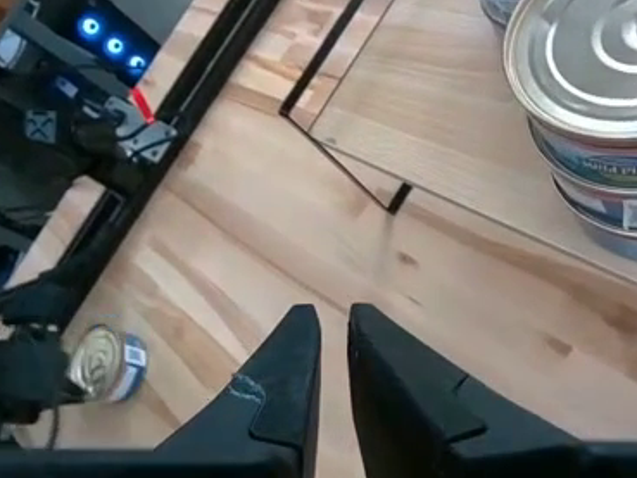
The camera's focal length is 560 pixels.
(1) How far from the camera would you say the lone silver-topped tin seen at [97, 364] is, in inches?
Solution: 24 in
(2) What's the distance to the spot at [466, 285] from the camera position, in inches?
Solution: 18 in
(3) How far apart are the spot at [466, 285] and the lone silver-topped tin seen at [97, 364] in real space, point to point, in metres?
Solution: 0.41 m
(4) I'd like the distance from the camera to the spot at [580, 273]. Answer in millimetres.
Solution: 428 mm
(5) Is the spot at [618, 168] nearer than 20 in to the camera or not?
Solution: Yes
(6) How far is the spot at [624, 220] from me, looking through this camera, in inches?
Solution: 9 in
